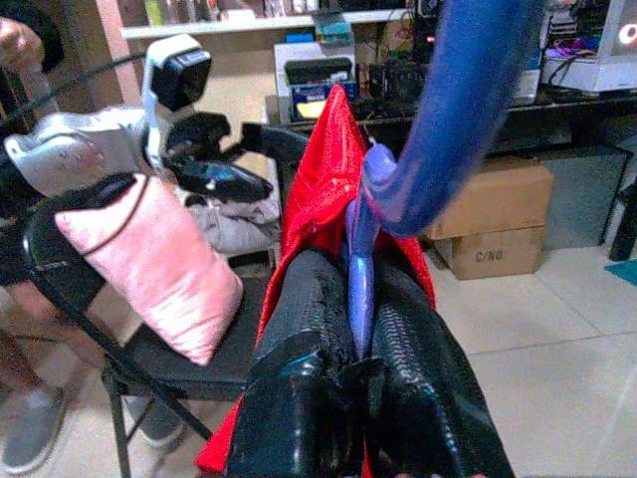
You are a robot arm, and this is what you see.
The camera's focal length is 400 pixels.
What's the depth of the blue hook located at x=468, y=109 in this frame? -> 5.3 cm
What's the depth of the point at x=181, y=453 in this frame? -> 98.2 cm
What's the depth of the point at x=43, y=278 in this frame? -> 64.9 cm
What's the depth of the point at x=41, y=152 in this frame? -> 33.3 cm
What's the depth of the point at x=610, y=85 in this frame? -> 116.0 cm
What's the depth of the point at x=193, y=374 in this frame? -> 79.2 cm
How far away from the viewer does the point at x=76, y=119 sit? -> 34.0 cm
